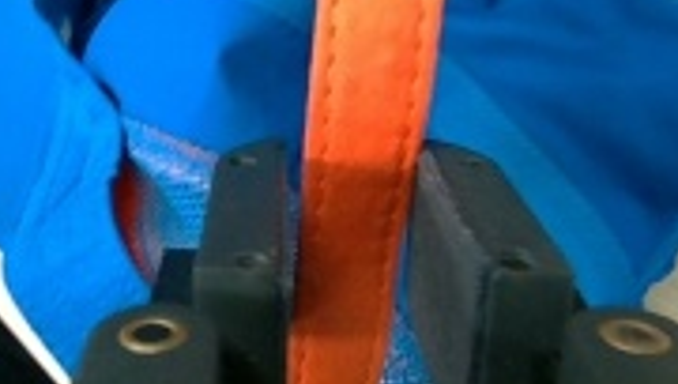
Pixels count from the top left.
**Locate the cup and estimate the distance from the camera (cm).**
Not in view.

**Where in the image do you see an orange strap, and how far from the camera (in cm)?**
x=367, y=133, 10 centimeters

